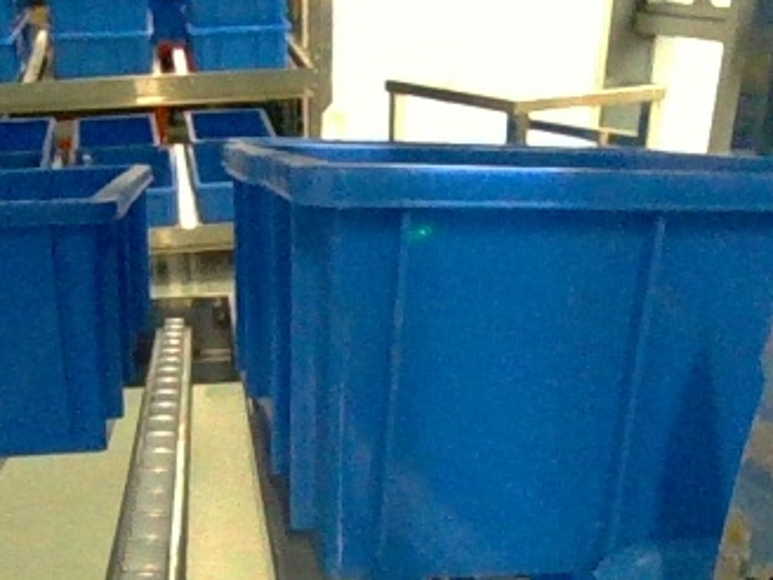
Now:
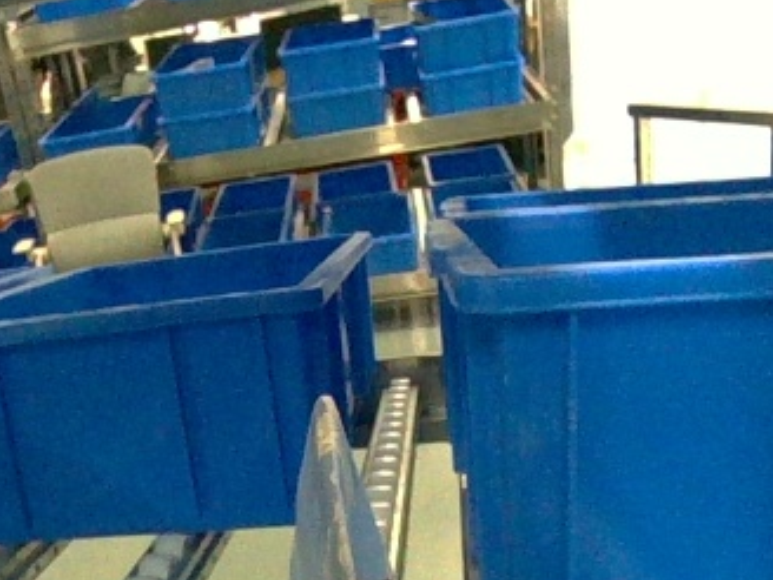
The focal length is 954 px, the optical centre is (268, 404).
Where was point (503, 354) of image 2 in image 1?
[333, 253]
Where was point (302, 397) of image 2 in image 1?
[92, 315]
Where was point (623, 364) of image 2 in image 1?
[446, 267]
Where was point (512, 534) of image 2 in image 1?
[330, 437]
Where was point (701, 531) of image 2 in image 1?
[504, 436]
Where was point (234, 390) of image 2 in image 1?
[16, 305]
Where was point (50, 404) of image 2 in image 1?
out of view
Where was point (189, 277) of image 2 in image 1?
out of view
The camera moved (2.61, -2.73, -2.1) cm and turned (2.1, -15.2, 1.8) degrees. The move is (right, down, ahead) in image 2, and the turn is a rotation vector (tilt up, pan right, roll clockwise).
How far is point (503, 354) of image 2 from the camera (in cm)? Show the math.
In image 1: (333, 253)
Lens distortion: small
With the camera's turn undone = (333, 253) rotated by (-2.1, 15.2, -1.8) degrees = (593, 275)
Parallax in x = 593 − 503 = 90 px
Pixels from centre = 593 − 268 = 325 px
Depth = (focal length × move right − pixels from centre × move ahead) ÷ parallax = (954 × 2.61 − 325 × (-2.1)) ÷ 90 = (2489.94 − (-682.5)) ÷ 90 = 3172.44 ÷ 90 = 35.2 cm
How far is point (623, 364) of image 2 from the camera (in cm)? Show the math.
In image 1: (446, 267)
Lens distortion: small
With the camera's turn undone = (446, 267) rotated by (-2.1, 15.2, -1.8) degrees = (722, 282)
Parallax in x = 722 − 623 = 99 px
Pixels from centre = 722 − 268 = 454 px
Depth = (focal length × move right − pixels from centre × move ahead) ÷ parallax = (954 × 2.61 − 454 × (-2.1)) ÷ 99 = (2489.94 − (-953.4)) ÷ 99 = 3443.34 ÷ 99 = 34.8 cm
